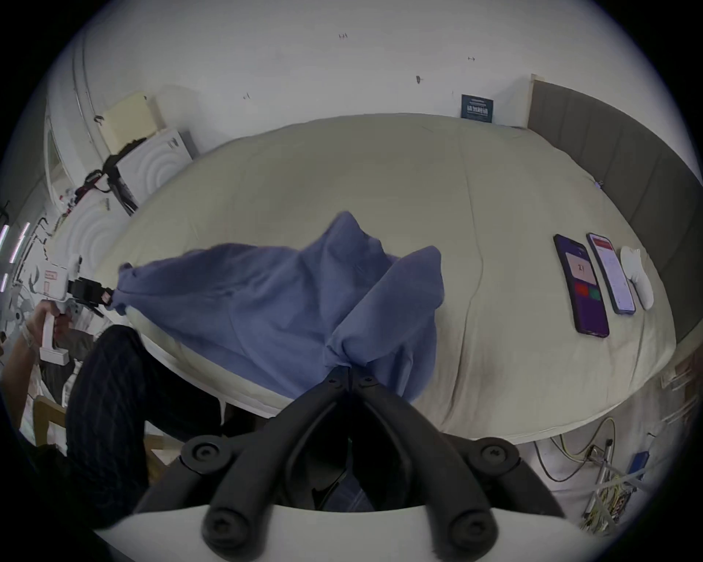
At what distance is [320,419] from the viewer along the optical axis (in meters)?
0.064

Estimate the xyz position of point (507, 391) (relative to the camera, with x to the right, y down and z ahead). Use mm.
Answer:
(145, 103, 140)

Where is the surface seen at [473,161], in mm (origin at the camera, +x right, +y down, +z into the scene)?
(273, -270, 365)

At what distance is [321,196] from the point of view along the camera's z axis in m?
0.339

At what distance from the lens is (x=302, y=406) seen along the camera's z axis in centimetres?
6.9

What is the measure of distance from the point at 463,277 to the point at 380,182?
0.738ft

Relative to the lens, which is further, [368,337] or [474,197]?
[474,197]

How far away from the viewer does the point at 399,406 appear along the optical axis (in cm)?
6.8

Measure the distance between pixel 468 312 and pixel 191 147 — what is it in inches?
79.53

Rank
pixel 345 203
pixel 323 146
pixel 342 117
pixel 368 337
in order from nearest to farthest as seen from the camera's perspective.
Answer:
pixel 368 337
pixel 345 203
pixel 323 146
pixel 342 117

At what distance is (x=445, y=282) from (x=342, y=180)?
0.270 metres

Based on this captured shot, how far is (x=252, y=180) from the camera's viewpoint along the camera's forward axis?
44.0 cm

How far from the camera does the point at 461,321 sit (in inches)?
7.39

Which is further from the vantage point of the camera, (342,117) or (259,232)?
(342,117)

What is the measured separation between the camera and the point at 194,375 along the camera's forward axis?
7.71 inches

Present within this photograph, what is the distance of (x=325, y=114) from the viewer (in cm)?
89.8

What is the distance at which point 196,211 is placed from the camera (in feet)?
1.358

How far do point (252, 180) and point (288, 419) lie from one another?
53.3 centimetres

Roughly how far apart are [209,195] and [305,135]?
16.83 inches

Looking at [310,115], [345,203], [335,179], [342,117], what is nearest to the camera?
[345,203]

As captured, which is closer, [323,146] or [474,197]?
[474,197]

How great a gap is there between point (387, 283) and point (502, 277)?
0.571 feet

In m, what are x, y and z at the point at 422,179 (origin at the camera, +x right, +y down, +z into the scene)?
(0.127, -0.184, 0.333)
